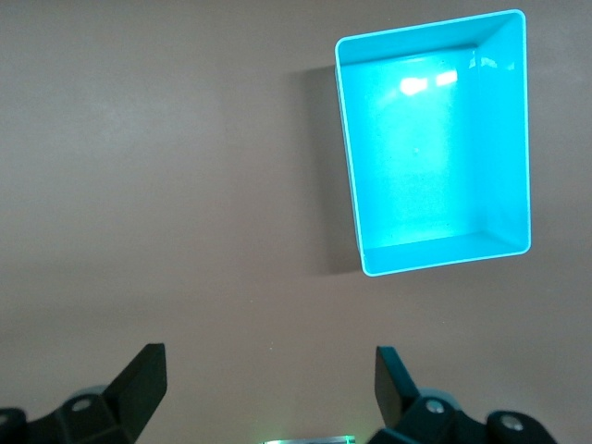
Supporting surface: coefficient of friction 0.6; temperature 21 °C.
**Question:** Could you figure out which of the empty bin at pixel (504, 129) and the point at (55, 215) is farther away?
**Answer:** point at (55, 215)

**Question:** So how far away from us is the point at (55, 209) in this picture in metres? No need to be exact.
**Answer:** 0.59

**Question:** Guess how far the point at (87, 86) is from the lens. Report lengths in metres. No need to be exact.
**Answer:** 0.55

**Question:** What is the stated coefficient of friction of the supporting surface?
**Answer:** 0.6

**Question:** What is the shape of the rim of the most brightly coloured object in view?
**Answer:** Rectangular with rounded corners

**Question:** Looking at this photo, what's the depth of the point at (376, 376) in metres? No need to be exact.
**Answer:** 0.15

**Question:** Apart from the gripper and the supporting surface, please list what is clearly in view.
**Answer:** An empty blue bin

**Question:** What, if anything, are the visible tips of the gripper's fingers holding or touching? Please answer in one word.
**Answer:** Nothing

